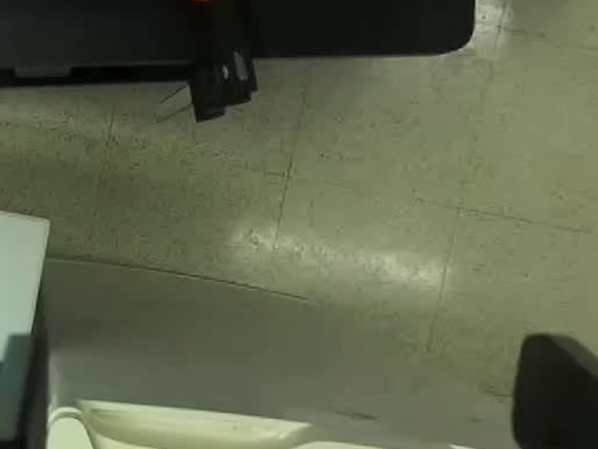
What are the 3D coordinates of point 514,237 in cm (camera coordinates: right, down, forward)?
(37.6, 2.7, 165.5)

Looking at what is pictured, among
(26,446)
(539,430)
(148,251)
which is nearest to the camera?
(26,446)

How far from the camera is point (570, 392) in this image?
15.5cm

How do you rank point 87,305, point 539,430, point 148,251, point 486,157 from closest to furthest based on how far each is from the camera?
point 539,430
point 87,305
point 148,251
point 486,157

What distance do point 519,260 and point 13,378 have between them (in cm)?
158.8

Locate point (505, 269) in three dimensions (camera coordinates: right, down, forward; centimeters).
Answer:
(36.1, 8.4, 165.4)

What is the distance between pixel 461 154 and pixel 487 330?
0.321 metres

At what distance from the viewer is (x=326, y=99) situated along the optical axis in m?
1.540

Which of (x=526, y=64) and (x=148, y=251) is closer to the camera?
(x=148, y=251)

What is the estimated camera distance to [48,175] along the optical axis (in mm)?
1409

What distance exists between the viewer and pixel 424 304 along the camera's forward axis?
63.54 inches

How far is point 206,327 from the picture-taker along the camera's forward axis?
873 mm

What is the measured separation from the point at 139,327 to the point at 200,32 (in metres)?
0.333

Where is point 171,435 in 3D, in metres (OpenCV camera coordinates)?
(-0.085, 0.141, 0.564)

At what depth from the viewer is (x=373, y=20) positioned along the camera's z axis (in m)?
0.610

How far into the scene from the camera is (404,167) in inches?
62.53

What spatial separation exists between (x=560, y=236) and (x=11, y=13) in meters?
1.318

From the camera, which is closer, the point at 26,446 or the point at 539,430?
the point at 26,446

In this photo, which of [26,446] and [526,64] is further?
[526,64]

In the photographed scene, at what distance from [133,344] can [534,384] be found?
59.2 centimetres

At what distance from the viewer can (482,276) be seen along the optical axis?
164.3 cm

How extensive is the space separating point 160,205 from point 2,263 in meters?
0.822

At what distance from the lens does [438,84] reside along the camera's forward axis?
1.595 m
